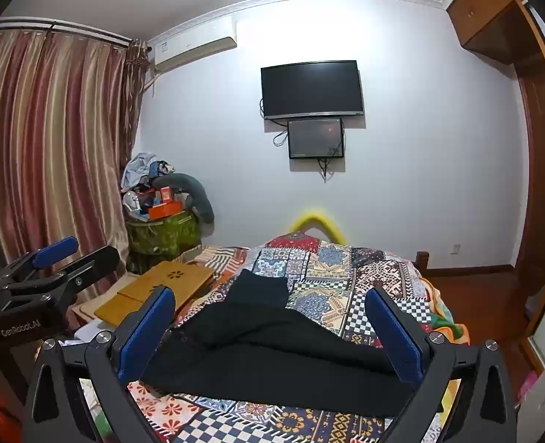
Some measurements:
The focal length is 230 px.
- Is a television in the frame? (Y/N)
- Y
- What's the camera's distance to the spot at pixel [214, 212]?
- about 1.97 m
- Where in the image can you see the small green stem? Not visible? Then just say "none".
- none
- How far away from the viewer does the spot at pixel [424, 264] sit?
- about 0.98 m
